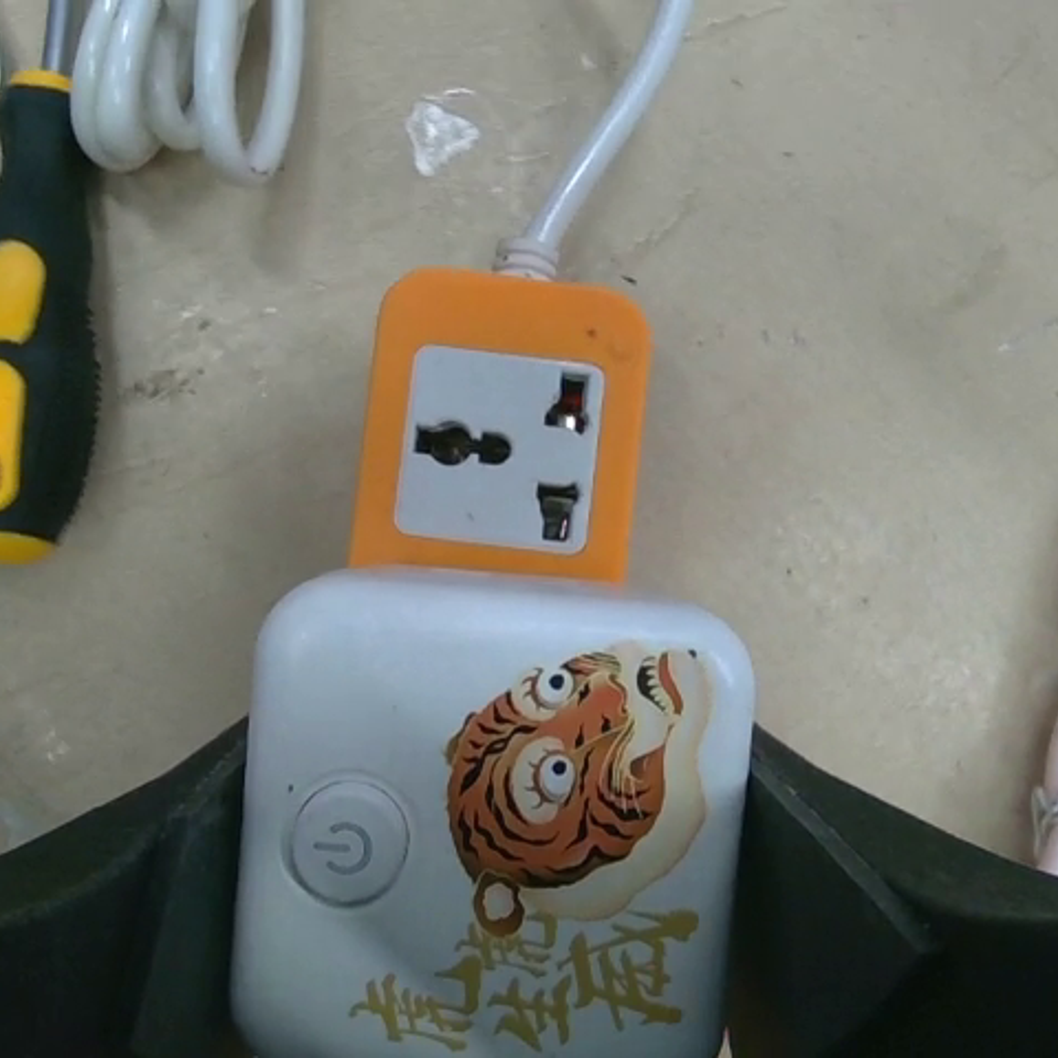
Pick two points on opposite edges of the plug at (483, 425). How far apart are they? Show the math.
Physical size ≈ 3.9 cm
Endpoints: (367, 413), (639, 441)
Size in the image = √((639 - 367)² + (441 - 413)²) = 273 px
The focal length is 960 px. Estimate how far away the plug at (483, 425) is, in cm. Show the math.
Depth = focal length × physical size / size in the image = 960 × 3.9 / 273 = 13.7 cm
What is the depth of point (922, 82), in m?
0.240
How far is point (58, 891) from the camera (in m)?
0.069
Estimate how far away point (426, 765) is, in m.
0.099
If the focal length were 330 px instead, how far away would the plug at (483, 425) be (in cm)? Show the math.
Depth = focal length × physical size / size in the image = 330 × 3.9 / 273 = 4.7 cm
